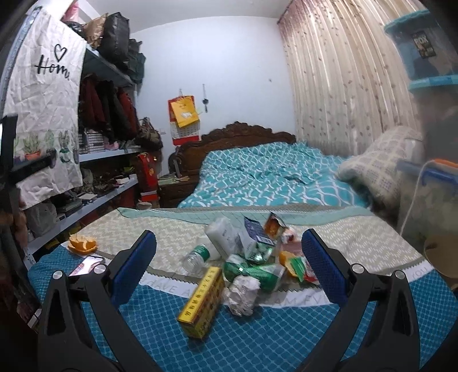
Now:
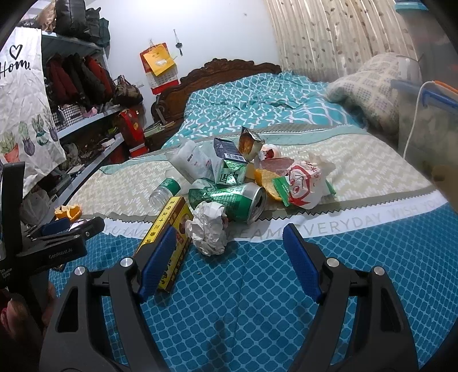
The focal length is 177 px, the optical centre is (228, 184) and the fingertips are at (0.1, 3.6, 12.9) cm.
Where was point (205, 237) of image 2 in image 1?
[241, 302]
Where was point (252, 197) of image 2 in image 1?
[279, 275]
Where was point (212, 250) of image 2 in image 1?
[243, 312]
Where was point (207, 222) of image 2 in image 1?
[245, 291]
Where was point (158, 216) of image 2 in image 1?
[201, 281]
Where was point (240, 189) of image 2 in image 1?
[271, 268]
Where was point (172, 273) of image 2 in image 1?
[207, 327]
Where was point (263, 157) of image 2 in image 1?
[286, 241]
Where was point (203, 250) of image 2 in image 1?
[236, 311]
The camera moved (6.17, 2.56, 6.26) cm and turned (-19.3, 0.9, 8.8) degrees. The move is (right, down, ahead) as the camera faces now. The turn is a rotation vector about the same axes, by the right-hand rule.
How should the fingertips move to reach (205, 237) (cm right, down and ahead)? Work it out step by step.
Same point in image 1: (241, 302)
Lens distortion: too large to triangulate
Depth by eye ~ 19.6 cm
Right of the camera ~ -2.7 cm
Down from the camera ~ 6.1 cm
From the fingertips = (right, down, depth) - fingertips = (-2.7, 6.1, 19.6) - (0.1, 3.6, 12.9) = (-2.8, 2.5, 6.7) cm
Is that point where the fingertips would close? no
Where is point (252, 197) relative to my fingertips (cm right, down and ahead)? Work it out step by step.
Same point in image 1: (279, 275)
Lens distortion: too large to triangulate
Depth by eye ~ 21.8 cm
Right of the camera = (x - centre x) * depth / focal length = (252 - 228) * 21.8 / 177 = 3.0 cm
Down from the camera = (y - centre y) * depth / focal length = (197 - 184) * 21.8 / 177 = 1.6 cm
From the fingertips = (right, down, depth) - fingertips = (3.0, 1.6, 21.8) - (0.1, 3.6, 12.9) = (2.9, -2.0, 8.9) cm
Is that point where the fingertips would close? no
